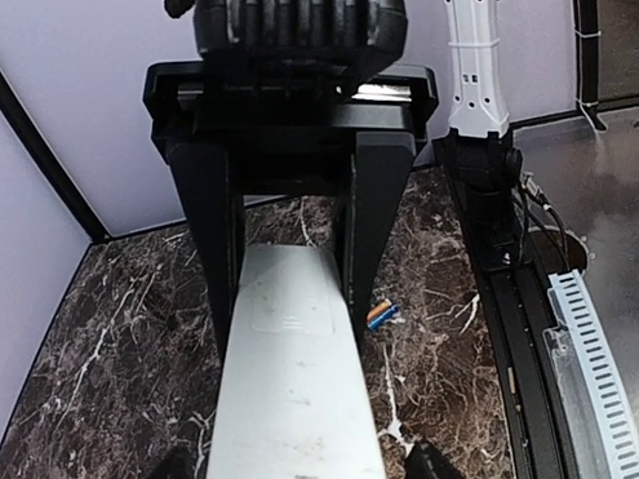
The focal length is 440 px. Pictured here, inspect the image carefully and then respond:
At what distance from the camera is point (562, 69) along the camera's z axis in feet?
2.099

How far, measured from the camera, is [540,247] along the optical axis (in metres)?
0.515

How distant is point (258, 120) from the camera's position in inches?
5.50

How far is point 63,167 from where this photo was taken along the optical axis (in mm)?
817

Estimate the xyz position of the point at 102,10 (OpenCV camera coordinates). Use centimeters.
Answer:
(-34.7, -37.1, 59.0)

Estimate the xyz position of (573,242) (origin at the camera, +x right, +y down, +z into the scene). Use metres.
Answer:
(0.323, 0.005, 0.500)

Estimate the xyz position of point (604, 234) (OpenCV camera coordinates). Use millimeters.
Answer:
(368, -5, 491)

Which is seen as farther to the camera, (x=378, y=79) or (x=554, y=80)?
(x=554, y=80)

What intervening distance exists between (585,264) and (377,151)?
0.451 metres

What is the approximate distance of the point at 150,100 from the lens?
5.40 inches

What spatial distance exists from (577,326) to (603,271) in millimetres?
86

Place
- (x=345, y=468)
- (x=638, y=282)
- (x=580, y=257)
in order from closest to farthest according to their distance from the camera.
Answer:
(x=345, y=468) → (x=638, y=282) → (x=580, y=257)

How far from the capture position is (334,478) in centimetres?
7.7

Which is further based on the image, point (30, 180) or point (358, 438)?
point (30, 180)

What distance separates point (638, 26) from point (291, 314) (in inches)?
144.13

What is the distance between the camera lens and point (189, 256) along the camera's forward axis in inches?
28.18

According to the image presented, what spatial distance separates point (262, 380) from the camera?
0.103m

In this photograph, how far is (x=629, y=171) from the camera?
549 mm

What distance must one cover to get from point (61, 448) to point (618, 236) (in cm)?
79.3

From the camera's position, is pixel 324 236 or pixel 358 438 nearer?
pixel 358 438

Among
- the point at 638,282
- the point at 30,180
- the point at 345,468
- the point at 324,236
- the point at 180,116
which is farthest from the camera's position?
the point at 30,180

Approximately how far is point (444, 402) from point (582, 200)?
13.58 inches

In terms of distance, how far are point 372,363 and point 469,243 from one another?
0.207 meters
